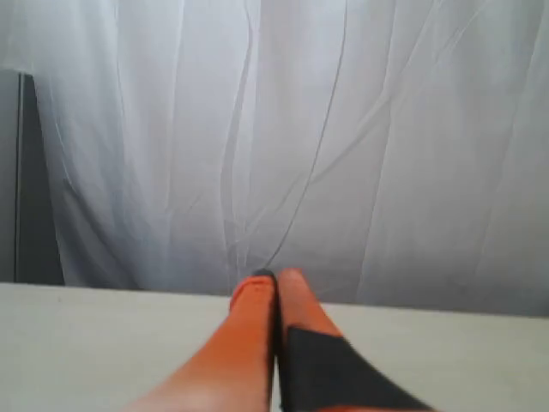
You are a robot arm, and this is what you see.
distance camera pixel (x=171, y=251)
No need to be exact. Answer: 851 mm
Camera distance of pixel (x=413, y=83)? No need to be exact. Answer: 780 mm
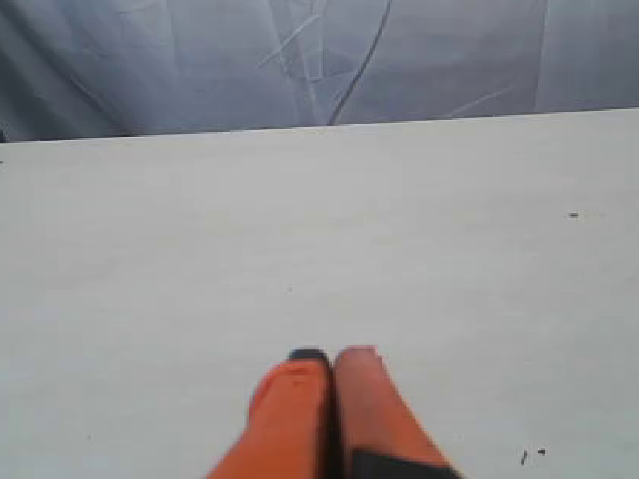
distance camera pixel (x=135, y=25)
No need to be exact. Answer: 792 mm
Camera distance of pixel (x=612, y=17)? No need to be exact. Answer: 808 mm
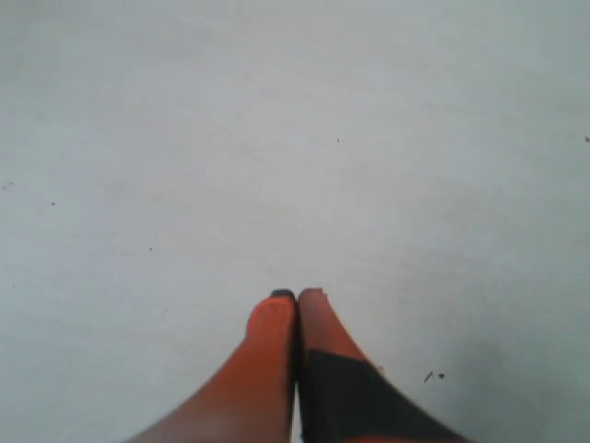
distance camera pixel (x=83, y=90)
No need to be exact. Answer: 302 mm
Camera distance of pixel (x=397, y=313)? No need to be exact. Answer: 320 mm
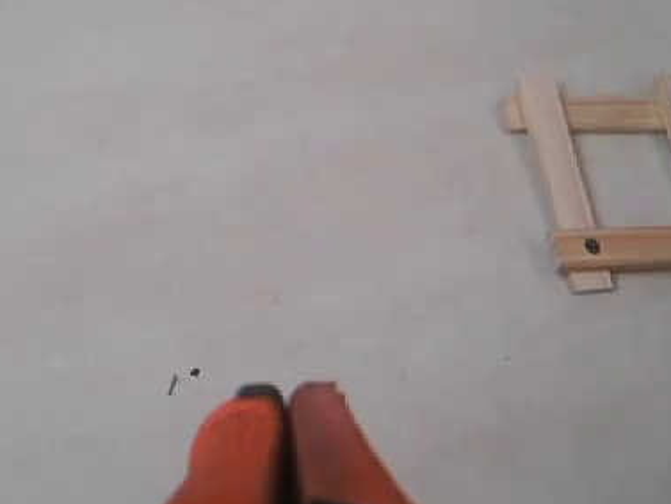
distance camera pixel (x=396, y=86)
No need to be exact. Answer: 429 mm
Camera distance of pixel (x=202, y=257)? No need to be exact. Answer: 368 mm
